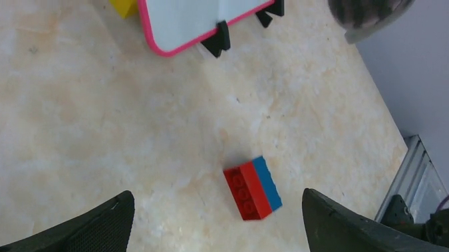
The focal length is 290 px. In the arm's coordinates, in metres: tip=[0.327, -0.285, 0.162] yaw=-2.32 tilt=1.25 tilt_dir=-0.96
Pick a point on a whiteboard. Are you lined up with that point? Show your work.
Whiteboard: pixel (179, 21)
Where the gripper would land, going straight down: (133, 221)
Gap right in the image ~ 0.004 m
Gap up in the image ~ 0.176 m
Image right, in the arm's axes = (cos(yaw), sin(yaw)) = (cos(-2.32), sin(-2.32)) = (-0.681, -0.732)
Image up, in the arm's axes = (-sin(yaw), cos(yaw)) = (0.732, -0.681)
Move = gap right * image right + gap up * image up = 0.004 * (-0.681, -0.732) + 0.176 * (0.732, -0.681) = (0.126, -0.123) m
New position = tip + move = (0.327, -0.285) + (0.126, -0.123) = (0.453, -0.408) m
Length of the move = sqrt(0.126**2 + (-0.123)**2) = 0.176 m
Lined up (within 0.02 m)? 0.176 >= 0.02, so no
